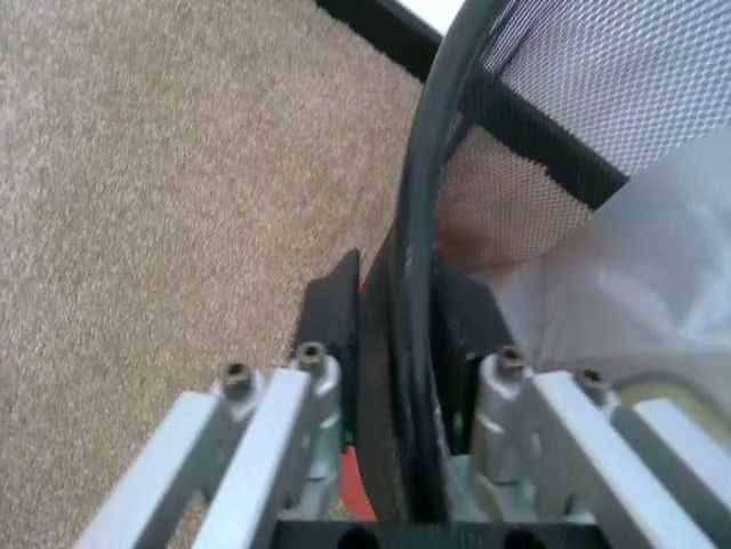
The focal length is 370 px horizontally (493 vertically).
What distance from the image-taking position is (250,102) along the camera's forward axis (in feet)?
1.186

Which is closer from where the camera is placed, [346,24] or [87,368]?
[87,368]

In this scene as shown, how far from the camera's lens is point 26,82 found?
1.005 feet

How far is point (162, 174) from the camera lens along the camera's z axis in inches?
12.78

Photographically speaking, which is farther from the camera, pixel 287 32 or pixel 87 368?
pixel 287 32

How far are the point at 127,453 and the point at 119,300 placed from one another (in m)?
0.089

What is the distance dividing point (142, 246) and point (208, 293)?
6.0 centimetres

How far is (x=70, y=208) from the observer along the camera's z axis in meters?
0.298

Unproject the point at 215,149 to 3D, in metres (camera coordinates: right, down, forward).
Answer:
(-0.136, -0.089, 0.343)

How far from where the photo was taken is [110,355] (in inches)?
11.26

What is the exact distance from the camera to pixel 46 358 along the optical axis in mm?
274

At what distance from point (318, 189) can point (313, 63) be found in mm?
107

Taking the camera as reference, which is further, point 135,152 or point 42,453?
point 135,152

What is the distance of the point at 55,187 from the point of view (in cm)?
29.7

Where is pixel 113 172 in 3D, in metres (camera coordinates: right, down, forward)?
(-0.210, -0.067, 0.313)

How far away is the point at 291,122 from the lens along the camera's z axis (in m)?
0.370

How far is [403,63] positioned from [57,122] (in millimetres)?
328
